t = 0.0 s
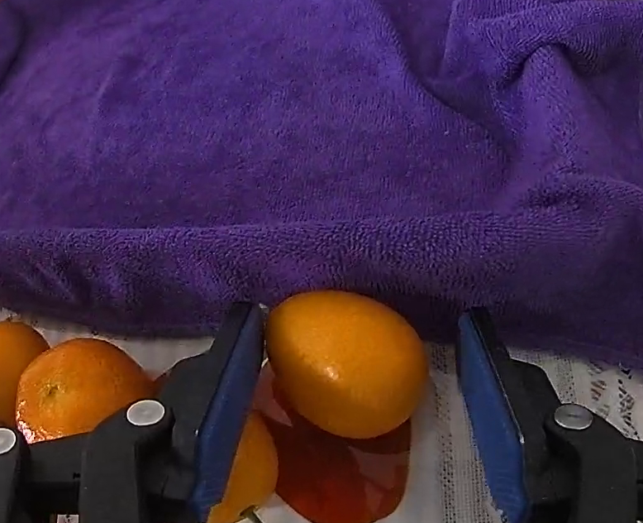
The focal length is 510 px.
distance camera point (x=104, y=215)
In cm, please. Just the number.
18.1
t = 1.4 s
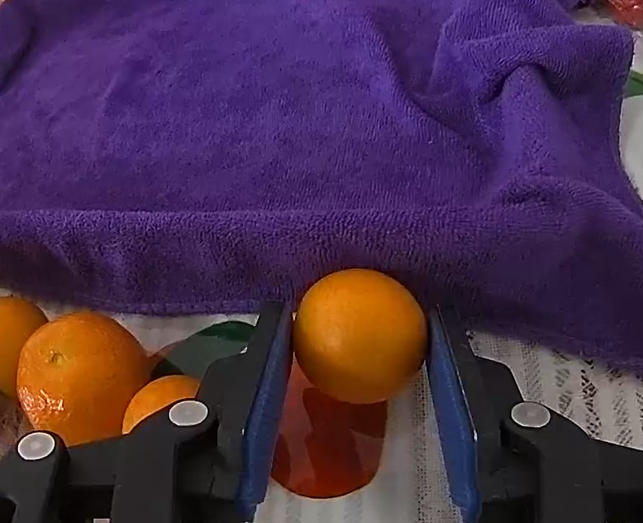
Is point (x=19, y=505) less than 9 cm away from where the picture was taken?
yes
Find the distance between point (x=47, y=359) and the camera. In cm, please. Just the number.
12.5
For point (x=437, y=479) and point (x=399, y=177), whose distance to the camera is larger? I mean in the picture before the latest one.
point (x=399, y=177)
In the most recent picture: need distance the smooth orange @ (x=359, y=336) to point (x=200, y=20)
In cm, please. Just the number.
22.7
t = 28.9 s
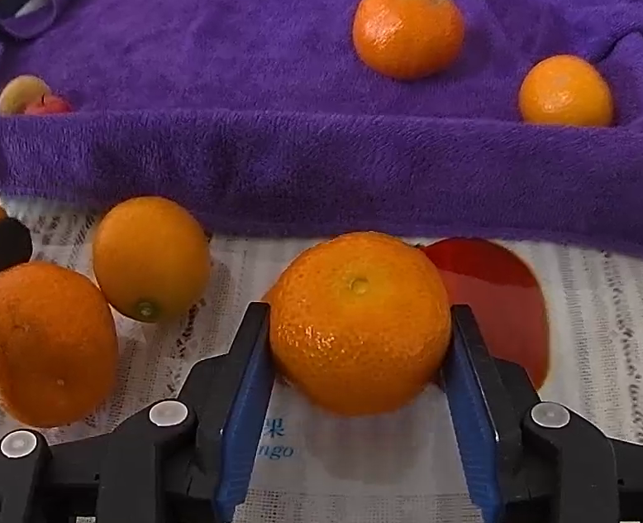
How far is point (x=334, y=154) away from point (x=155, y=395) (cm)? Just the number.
8.3
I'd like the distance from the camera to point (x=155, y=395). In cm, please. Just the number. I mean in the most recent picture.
13.3
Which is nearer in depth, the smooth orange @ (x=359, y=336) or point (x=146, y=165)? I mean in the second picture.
smooth orange @ (x=359, y=336)
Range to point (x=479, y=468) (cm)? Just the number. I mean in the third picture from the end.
11.1
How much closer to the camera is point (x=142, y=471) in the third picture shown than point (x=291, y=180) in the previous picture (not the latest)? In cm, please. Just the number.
10.9
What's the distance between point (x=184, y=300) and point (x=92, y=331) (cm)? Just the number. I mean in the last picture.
2.7
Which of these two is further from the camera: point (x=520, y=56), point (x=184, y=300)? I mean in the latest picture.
point (x=520, y=56)
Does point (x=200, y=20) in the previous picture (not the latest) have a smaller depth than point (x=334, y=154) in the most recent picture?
no
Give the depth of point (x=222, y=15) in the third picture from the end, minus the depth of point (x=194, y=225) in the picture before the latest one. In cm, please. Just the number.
9.9
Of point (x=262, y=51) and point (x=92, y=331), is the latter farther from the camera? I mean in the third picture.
no
